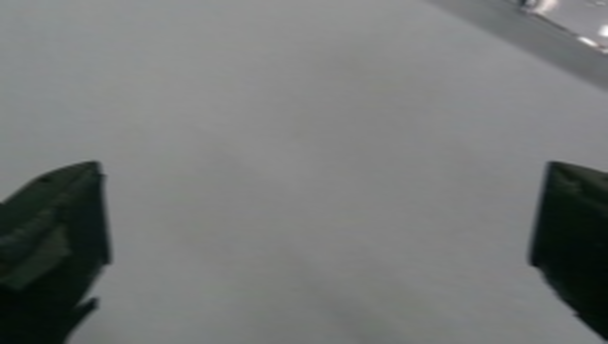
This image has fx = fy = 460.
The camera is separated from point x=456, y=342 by 16 centimetres.
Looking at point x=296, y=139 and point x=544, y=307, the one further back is point x=296, y=139.
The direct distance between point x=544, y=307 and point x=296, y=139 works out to 11 centimetres.
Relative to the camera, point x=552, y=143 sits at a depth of 20 centimetres.
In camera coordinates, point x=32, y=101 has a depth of 21 centimetres.
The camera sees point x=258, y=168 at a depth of 20 centimetres.
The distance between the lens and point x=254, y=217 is 18 centimetres.
